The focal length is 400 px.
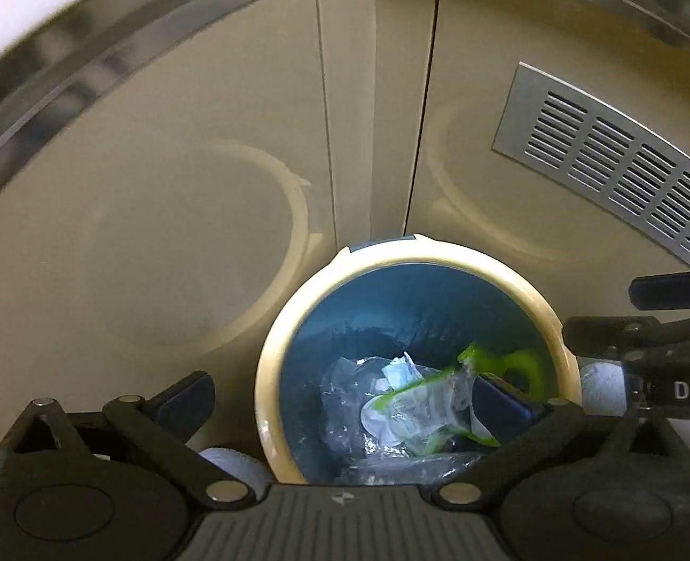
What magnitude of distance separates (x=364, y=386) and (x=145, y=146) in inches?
16.48

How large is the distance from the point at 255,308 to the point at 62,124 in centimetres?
22.0

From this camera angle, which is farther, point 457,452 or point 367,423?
point 367,423

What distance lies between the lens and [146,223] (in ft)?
0.546

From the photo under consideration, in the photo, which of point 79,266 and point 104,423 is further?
point 79,266

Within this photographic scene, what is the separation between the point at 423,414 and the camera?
460 millimetres

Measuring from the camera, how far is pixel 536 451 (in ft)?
0.232

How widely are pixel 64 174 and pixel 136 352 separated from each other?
11.5 cm

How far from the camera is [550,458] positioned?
69 mm

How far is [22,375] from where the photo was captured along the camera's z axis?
126 mm

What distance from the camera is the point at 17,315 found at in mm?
117

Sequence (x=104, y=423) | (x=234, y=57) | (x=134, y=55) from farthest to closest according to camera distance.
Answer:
(x=234, y=57), (x=134, y=55), (x=104, y=423)

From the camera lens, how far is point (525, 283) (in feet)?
1.163

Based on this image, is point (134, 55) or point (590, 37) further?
point (590, 37)

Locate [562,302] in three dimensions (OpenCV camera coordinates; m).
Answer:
(0.227, 0.023, 0.373)

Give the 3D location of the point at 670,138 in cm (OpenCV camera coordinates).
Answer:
(21.2, -9.2, 18.2)

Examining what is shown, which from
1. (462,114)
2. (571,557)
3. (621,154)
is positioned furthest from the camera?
(462,114)

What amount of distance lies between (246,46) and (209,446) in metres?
0.327

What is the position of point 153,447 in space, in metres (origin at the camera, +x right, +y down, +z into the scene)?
(-0.041, 0.035, 0.072)

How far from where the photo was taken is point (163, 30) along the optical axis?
0.394ft

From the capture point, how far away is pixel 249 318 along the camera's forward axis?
0.306 metres

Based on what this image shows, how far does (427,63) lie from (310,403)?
378 millimetres

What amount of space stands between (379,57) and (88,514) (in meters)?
0.319
